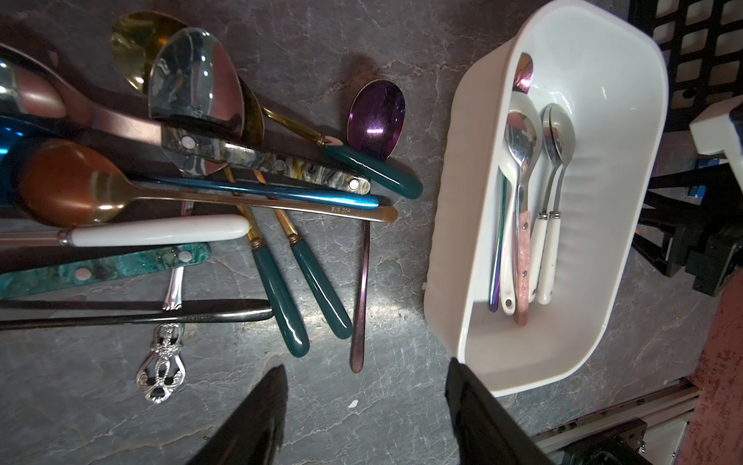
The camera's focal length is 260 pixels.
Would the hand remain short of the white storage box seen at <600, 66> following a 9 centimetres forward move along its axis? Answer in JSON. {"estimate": true}
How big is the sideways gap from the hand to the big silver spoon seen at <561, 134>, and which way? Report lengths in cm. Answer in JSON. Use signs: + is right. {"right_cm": 17.7}
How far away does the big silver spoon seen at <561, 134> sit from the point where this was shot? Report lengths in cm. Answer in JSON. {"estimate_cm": 23.9}
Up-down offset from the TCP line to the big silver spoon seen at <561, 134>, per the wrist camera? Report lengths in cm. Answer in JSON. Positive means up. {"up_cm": 5.4}
